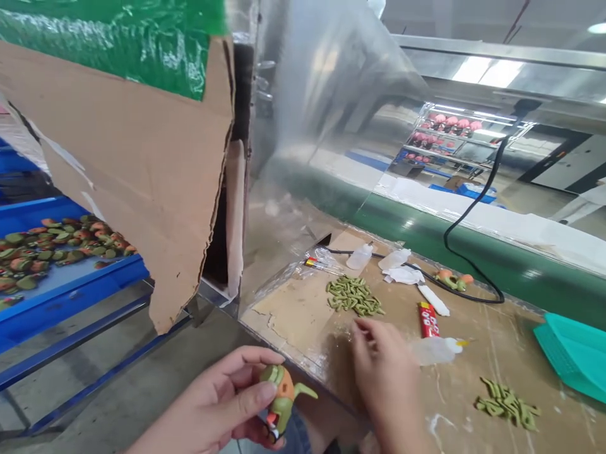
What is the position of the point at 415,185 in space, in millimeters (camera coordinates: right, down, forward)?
(600, -296, 1046)

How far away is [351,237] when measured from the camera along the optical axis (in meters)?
0.555

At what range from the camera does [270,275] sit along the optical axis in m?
0.282

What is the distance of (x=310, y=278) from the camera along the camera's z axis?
398mm

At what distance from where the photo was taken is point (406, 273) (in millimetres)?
452

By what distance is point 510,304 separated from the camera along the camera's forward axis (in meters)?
0.470

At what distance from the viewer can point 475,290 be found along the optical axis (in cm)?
48.2

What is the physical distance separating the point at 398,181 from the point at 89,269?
50.17 inches

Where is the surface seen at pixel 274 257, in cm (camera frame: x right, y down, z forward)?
(-4.1, 5.8, 28.7)

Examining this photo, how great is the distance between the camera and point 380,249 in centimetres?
52.9

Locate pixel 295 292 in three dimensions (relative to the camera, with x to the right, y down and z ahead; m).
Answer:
(-0.014, 0.158, 0.365)

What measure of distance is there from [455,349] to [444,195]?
3.199ft

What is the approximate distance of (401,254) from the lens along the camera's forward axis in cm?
43.5

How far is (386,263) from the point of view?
1.501 feet
